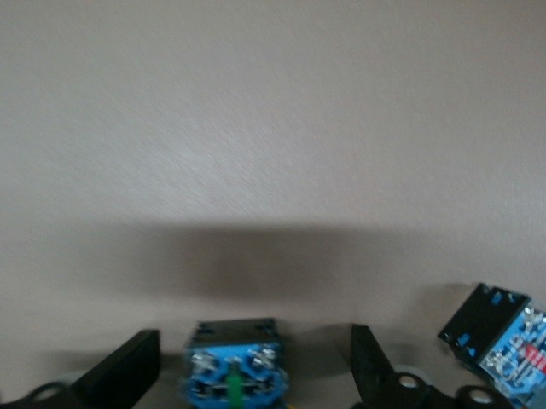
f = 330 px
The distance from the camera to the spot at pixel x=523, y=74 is 0.153 m.
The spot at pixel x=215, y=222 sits 0.145 m from the camera.
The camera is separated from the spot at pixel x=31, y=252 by 0.139 m.
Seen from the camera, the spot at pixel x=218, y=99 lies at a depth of 0.144 m.
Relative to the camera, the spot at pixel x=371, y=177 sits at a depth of 0.149 m.
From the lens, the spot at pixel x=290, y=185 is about 0.147 m away.
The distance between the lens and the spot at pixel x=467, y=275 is 0.153 m.
